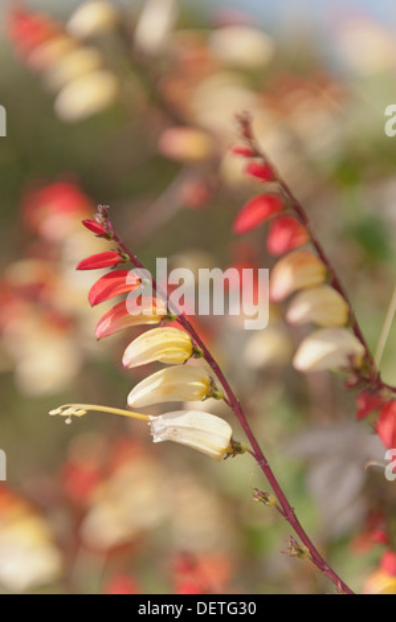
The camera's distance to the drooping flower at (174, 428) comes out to 302 mm.
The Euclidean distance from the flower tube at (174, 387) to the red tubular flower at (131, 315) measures 22 mm.
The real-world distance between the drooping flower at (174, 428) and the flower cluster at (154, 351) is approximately 21 mm.
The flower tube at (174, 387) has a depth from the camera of 303 mm.
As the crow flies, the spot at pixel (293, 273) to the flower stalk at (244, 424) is 75 mm.
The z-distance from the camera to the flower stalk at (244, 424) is 281 mm.
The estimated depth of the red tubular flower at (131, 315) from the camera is 298 mm.
